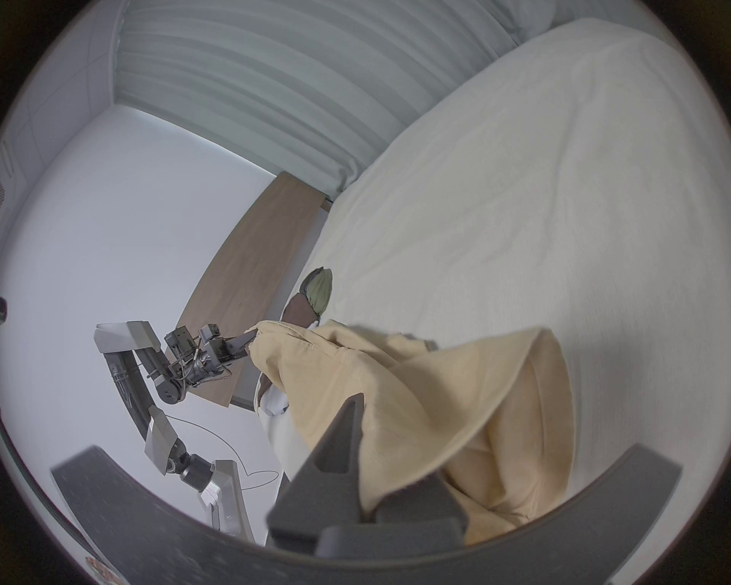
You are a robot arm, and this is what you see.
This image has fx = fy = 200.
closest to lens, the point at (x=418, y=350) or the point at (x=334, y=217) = point at (x=418, y=350)
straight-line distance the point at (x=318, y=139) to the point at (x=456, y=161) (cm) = 109.7
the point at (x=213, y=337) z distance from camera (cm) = 34.4
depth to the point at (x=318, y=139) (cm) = 103.1
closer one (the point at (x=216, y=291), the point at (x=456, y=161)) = point at (x=456, y=161)
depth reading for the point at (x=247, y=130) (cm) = 95.1
